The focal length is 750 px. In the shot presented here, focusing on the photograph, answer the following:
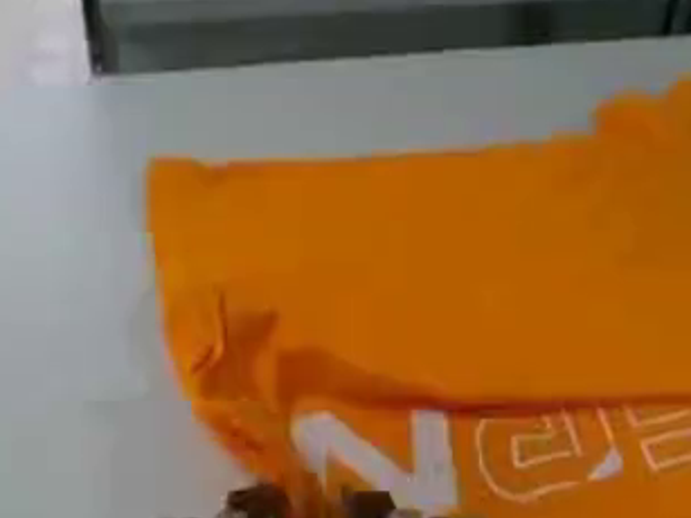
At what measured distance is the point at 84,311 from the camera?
34.6 cm

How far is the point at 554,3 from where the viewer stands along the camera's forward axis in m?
1.621

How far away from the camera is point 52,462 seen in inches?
10.36

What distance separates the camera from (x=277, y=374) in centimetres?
30.2

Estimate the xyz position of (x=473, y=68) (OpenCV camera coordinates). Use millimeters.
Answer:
(109, -165, 683)

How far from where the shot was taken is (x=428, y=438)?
0.285 metres

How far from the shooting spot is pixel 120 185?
45.9 centimetres

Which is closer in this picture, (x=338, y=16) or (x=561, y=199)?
(x=561, y=199)

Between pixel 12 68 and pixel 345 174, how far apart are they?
148.0 centimetres

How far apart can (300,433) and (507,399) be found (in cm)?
8.7

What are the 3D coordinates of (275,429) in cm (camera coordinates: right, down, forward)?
(-2.6, 6.3, 27.2)

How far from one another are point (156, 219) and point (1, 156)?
0.502ft

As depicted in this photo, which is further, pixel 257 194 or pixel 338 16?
pixel 338 16

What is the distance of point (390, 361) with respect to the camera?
0.320m

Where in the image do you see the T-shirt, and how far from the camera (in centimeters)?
(599,280), 38.9 centimeters

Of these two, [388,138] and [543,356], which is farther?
[388,138]

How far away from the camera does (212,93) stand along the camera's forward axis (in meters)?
0.606

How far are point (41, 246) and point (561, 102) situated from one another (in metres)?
0.418
